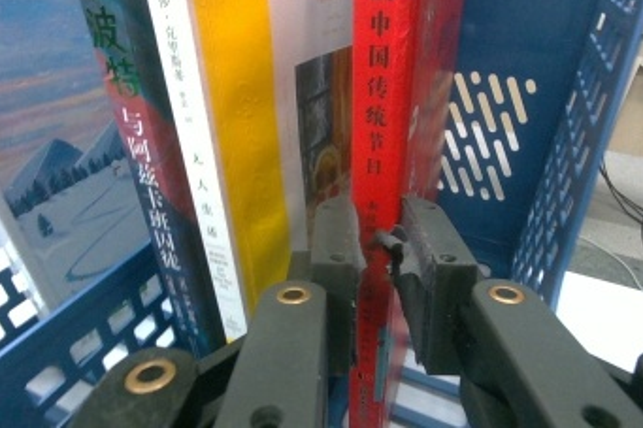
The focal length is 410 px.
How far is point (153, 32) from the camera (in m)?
0.12
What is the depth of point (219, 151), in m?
0.14
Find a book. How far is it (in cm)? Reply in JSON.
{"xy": [114, 0], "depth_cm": 11.5}
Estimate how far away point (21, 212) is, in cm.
18.1
